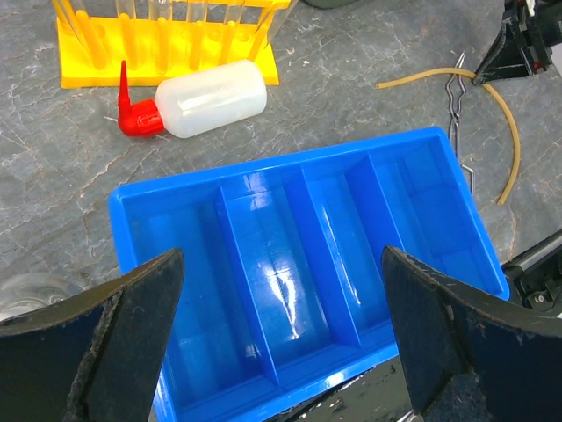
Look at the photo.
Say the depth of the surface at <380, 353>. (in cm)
About 29.1 centimetres.
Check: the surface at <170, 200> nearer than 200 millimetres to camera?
nope
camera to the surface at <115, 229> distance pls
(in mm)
The camera is 254 millimetres from the surface at <115, 229>.
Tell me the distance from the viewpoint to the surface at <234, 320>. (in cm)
34.1 centimetres from the camera.
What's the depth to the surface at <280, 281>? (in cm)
Somewhere near 36.5 centimetres.
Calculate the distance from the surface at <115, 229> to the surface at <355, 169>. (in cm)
Somewhere around 25.8 centimetres.
